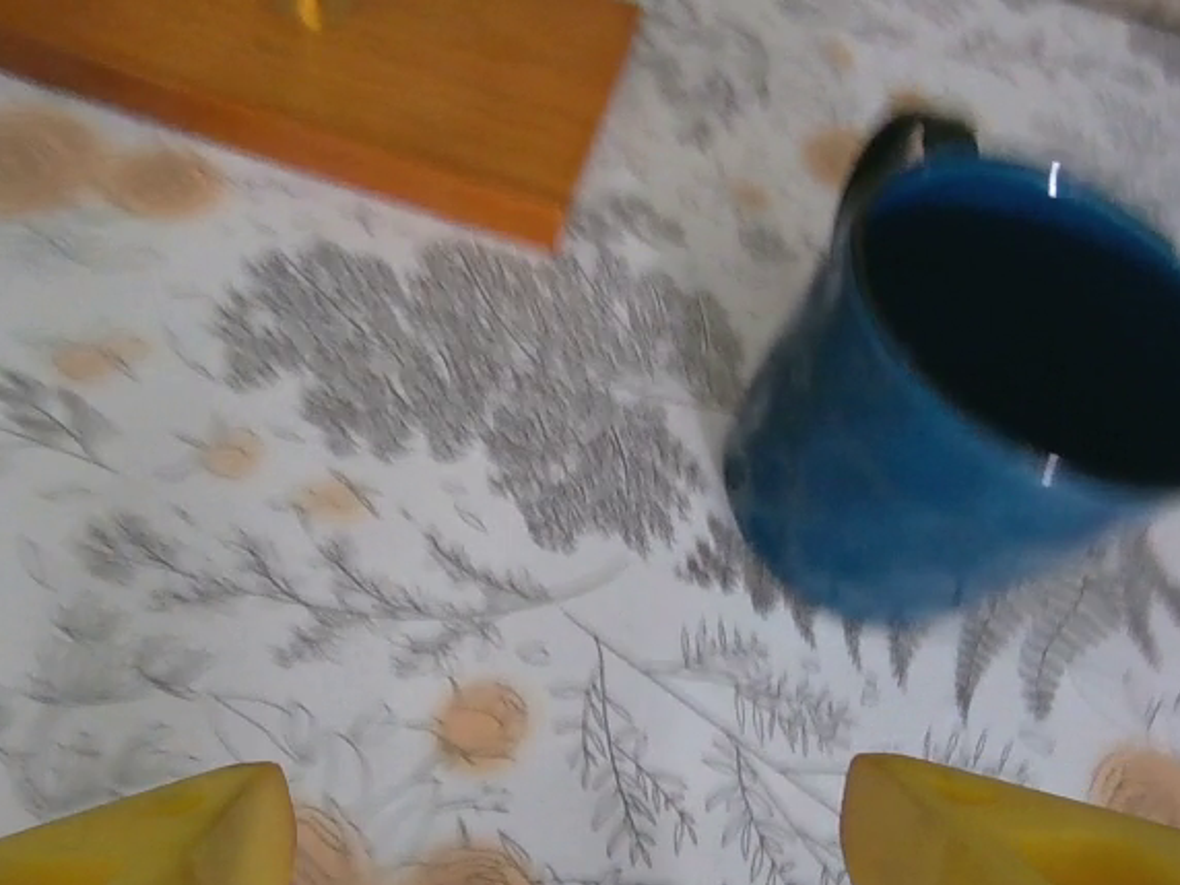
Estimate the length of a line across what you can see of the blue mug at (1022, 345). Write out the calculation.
Real size ≈ 11.0 cm
Opposite edges: (891, 621), (1096, 191)
Size in pixels = sqrt((1096 - 891)^2 + (621 - 191)^2) = 476 px
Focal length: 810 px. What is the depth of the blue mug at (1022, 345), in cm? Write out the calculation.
Depth = focal length * real size / size in pixels = 810 * 11.0 / 476 = 18.7 cm
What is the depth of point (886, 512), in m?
0.168
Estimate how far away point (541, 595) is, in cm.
20.2
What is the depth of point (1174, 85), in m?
0.380
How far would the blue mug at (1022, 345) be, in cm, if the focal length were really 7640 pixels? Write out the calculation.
Depth = focal length * real size / size in pixels = 7640 * 11.0 / 476 = 176.6 cm
